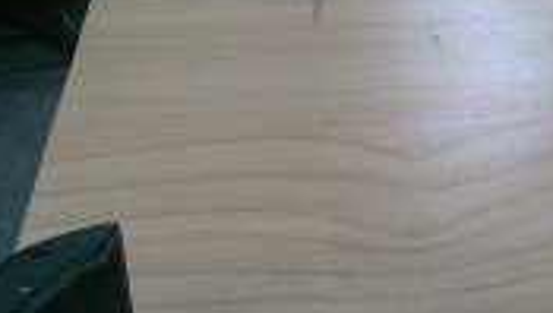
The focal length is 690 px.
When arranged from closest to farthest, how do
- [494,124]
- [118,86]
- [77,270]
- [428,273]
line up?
1. [77,270]
2. [428,273]
3. [494,124]
4. [118,86]

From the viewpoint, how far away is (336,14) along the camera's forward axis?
0.718 ft

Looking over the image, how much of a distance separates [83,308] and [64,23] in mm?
1417

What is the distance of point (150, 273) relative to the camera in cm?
15.1

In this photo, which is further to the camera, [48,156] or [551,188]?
[48,156]

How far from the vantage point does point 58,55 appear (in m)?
1.553

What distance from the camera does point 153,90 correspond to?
7.85 inches

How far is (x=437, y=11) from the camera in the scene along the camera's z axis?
0.216m

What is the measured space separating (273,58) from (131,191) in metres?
0.060

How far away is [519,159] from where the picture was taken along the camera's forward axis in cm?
16.3

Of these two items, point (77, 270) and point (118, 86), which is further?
point (118, 86)

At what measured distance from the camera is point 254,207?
16.2 cm

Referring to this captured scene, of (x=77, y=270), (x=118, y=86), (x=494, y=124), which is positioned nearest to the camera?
(x=77, y=270)

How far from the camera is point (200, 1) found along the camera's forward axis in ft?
0.760

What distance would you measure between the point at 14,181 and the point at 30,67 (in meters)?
0.340

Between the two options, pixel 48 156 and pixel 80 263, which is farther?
pixel 48 156

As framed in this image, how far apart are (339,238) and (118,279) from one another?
69mm

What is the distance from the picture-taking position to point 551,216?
148 mm

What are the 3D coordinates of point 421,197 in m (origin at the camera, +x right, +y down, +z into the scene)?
(0.034, 0.010, 0.158)

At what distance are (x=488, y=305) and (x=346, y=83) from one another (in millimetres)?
81

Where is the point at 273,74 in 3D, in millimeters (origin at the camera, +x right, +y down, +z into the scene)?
(0, -23, 199)

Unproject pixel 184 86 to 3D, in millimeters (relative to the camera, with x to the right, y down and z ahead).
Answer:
(-24, -18, 199)

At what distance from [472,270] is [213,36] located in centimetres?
11.3
